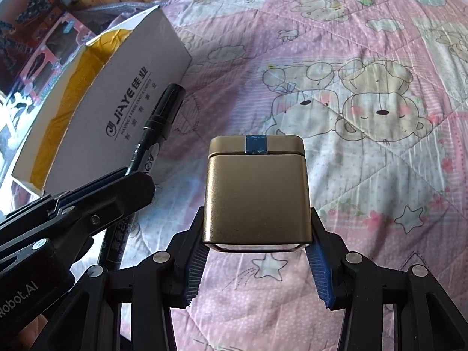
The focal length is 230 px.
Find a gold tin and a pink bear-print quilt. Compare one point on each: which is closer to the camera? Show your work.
Gold tin: pixel (257, 192), depth ≈ 9.7 cm
Pink bear-print quilt: pixel (390, 73), depth ≈ 24.1 cm
Compare the depths: 9.7 < 24.1
Closer to the camera: gold tin
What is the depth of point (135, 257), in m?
0.22
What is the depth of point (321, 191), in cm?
20.1
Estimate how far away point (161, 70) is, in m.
0.30
